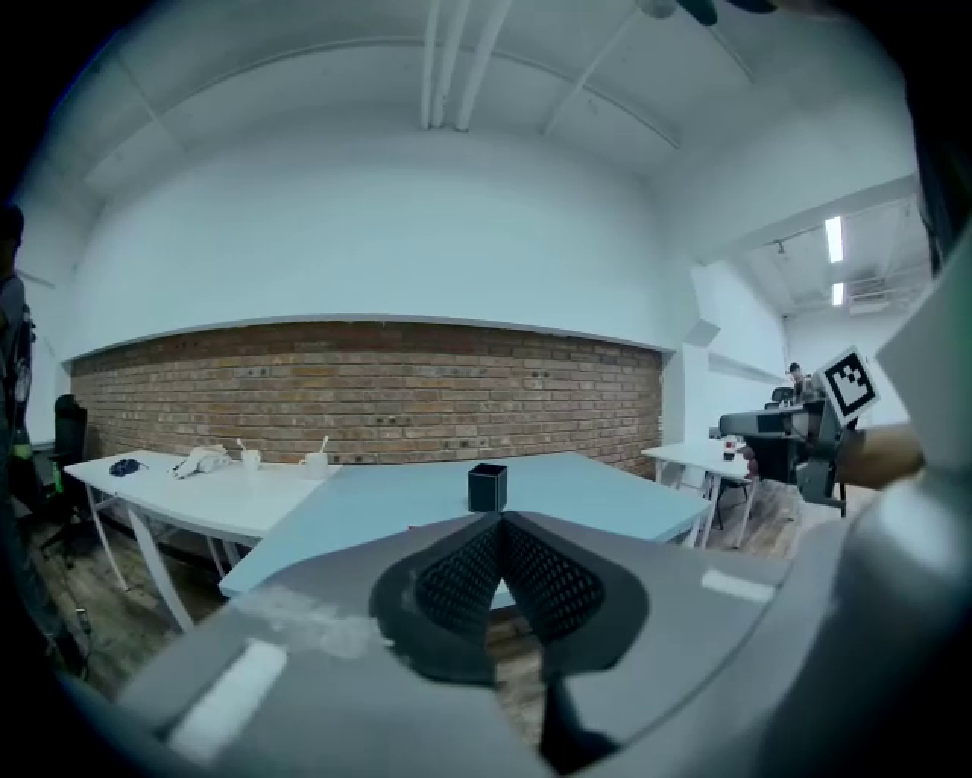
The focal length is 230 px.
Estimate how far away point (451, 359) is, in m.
1.045
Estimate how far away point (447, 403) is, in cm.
103.9
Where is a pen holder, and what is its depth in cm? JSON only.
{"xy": [488, 487], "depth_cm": 55.1}
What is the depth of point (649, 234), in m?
1.290
